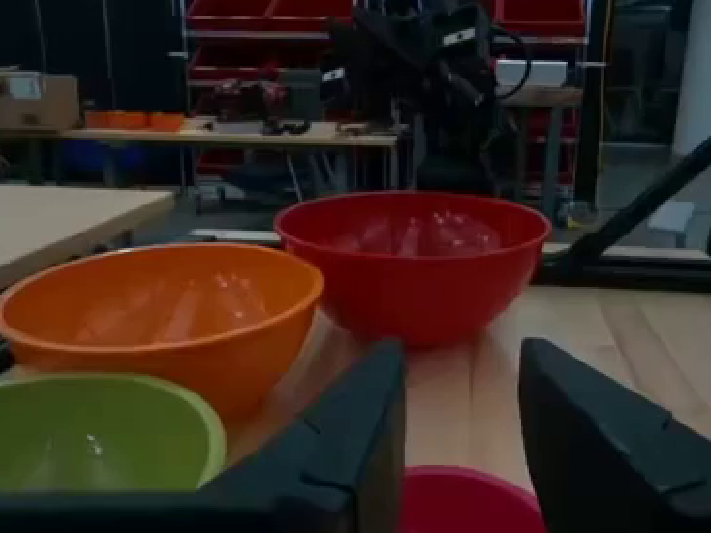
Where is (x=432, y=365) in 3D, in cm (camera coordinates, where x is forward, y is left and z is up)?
(55.4, -7.0, -8.8)

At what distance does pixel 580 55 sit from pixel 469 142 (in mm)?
3484

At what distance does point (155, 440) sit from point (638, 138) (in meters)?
5.311

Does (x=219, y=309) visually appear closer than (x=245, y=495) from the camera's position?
No

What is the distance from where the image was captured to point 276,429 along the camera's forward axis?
1.525ft

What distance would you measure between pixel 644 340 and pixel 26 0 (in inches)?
201.30

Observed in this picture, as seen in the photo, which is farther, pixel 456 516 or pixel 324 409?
pixel 456 516

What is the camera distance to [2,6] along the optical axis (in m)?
4.570

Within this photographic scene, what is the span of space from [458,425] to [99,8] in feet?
16.171

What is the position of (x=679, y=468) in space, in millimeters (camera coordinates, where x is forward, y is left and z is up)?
(61, -33, -21)

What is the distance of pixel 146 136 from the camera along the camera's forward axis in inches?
125.35

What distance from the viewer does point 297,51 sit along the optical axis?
15.109ft

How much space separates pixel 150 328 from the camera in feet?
1.768

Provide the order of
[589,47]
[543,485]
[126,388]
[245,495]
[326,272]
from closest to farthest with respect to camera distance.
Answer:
[245,495] → [543,485] → [126,388] → [326,272] → [589,47]

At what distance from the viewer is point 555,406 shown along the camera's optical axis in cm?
8.4

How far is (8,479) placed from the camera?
1.188 feet

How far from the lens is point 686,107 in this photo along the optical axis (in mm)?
4791

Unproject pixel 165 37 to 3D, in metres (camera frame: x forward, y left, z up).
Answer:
(4.700, 1.373, 1.669)

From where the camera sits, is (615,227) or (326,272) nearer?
(326,272)

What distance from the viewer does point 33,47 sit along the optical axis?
4.624m

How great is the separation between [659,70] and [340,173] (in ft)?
9.978

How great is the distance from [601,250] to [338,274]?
14.85 inches

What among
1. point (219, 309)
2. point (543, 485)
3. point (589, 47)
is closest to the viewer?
point (543, 485)
